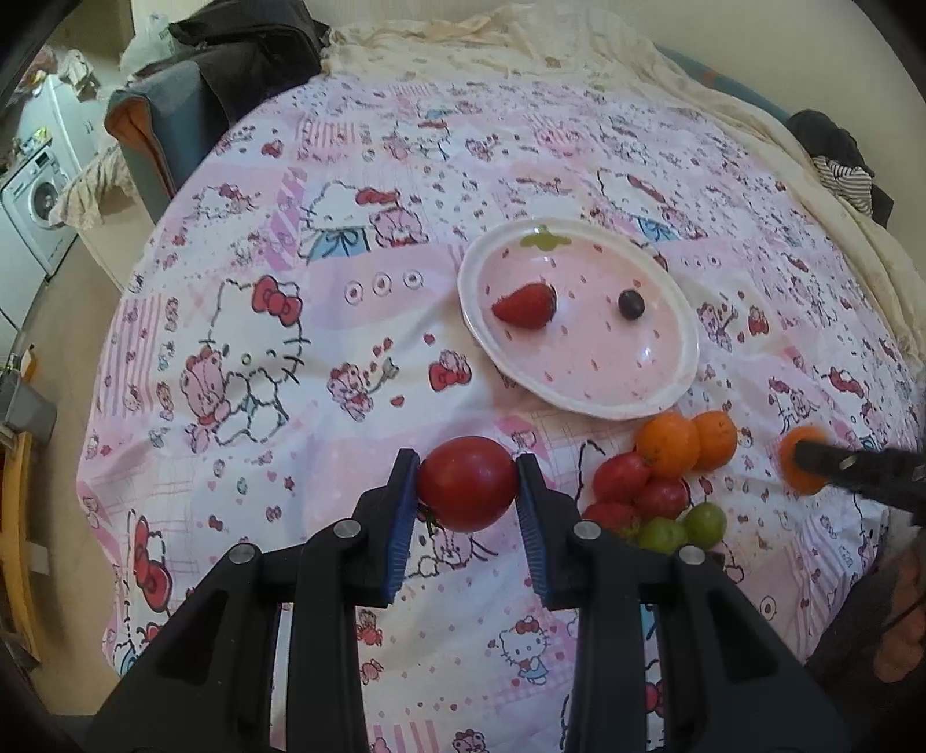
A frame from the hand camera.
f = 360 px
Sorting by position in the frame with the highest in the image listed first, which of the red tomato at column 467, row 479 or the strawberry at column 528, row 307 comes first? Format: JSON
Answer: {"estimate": "the strawberry"}
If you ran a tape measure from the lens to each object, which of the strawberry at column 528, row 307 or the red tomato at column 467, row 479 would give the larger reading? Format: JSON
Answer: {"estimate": "the strawberry"}
